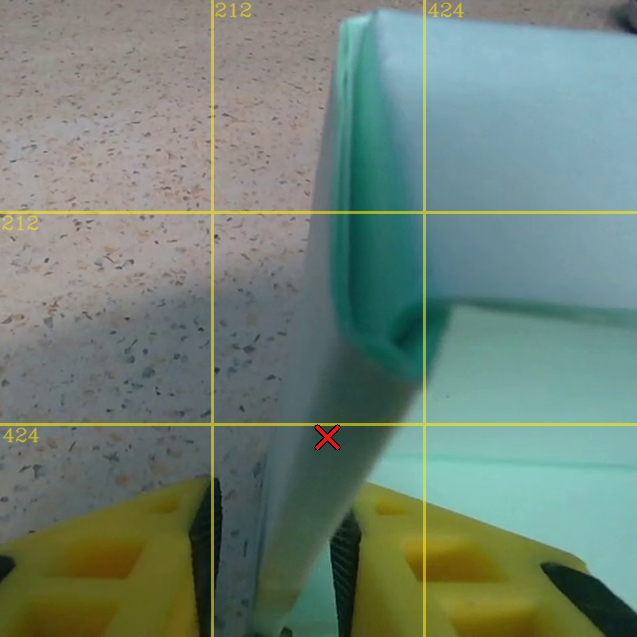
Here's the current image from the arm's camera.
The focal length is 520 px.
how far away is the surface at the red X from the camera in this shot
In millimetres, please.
57 mm
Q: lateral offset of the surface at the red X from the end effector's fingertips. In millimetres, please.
6 mm to the right
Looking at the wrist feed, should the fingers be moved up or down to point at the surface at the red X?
up
